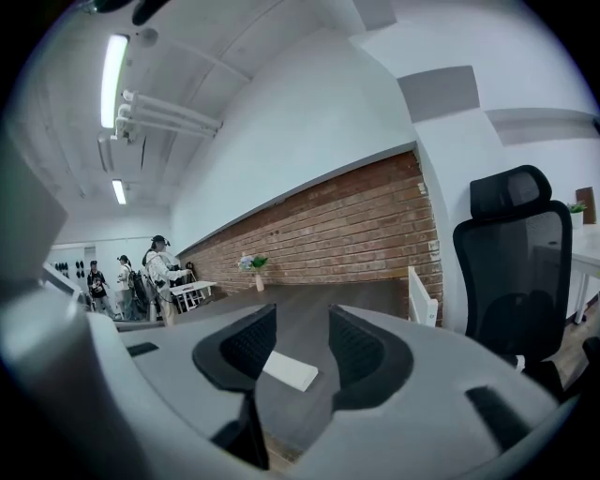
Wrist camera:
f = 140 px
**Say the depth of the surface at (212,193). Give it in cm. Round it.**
160 cm

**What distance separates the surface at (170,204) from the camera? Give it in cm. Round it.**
375 cm

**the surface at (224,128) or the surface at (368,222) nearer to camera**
the surface at (368,222)

